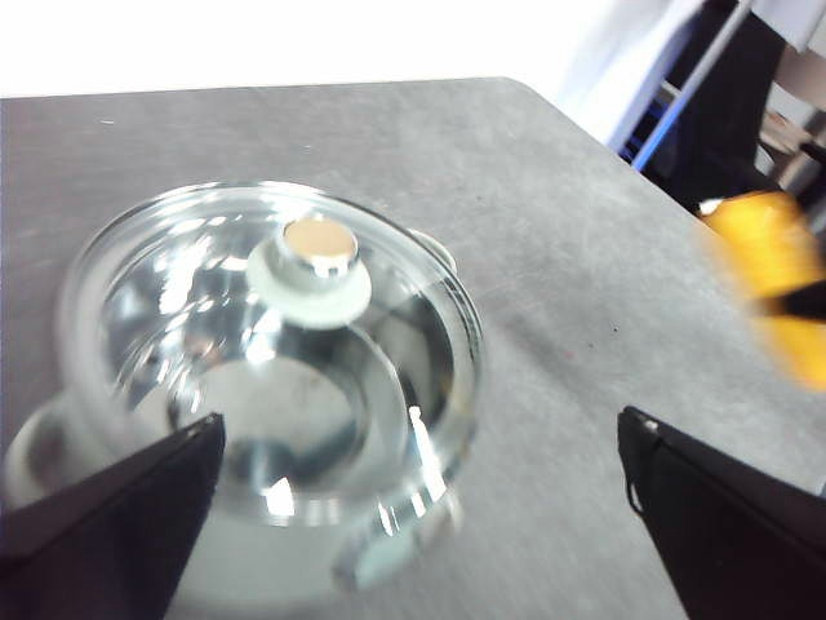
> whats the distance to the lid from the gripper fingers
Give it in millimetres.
196 millimeters
